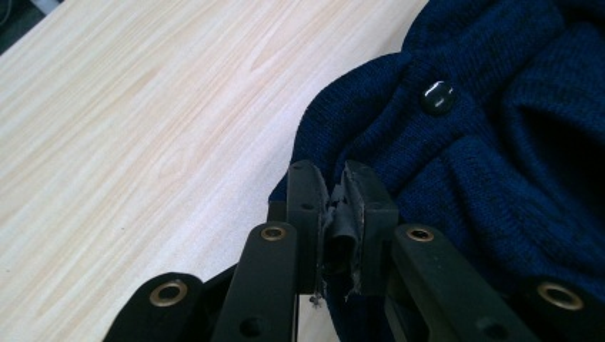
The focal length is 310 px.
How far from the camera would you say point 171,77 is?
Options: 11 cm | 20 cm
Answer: 20 cm
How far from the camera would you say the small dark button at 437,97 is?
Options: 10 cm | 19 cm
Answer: 10 cm
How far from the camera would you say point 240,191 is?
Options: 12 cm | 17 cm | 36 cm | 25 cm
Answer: 17 cm
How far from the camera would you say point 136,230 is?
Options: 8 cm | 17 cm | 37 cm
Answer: 17 cm
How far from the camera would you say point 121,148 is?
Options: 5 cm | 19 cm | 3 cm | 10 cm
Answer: 19 cm
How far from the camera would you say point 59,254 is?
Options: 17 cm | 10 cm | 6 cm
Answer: 17 cm
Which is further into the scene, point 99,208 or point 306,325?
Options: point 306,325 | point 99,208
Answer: point 99,208
